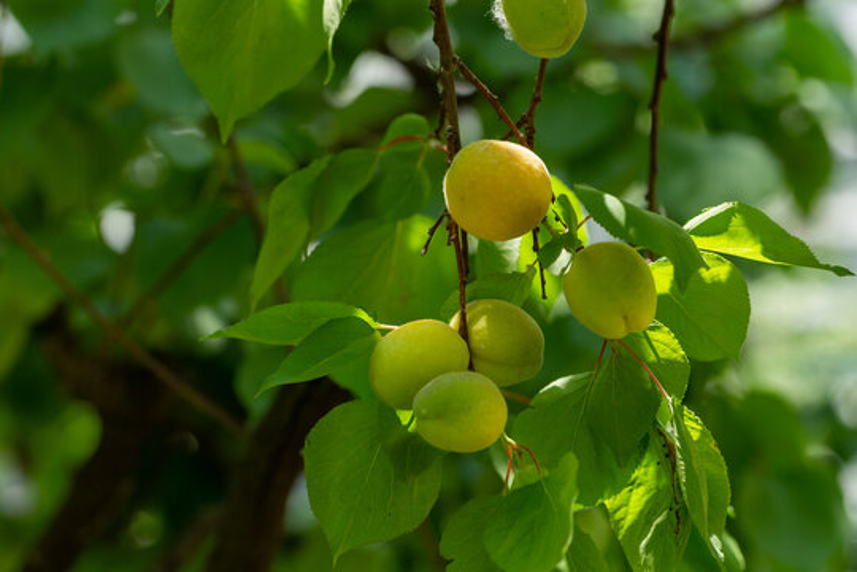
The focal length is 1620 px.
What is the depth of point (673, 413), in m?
0.64
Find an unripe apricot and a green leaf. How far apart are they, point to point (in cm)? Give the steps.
Unripe apricot: pixel (497, 189), depth ≈ 61.6 cm
Green leaf: pixel (753, 237), depth ≈ 63.6 cm
Gap across the image ≈ 10.3 cm
Depth gap = 63.6 - 61.6 = 2.0 cm
Total distance = sqrt(gap across the image^2 + depth gap^2) = sqrt(10.3^2 + 2.0^2) = 10.5 cm
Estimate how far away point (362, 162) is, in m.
0.78
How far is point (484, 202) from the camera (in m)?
0.62
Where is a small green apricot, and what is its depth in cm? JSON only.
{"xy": [415, 359], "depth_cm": 61.6}
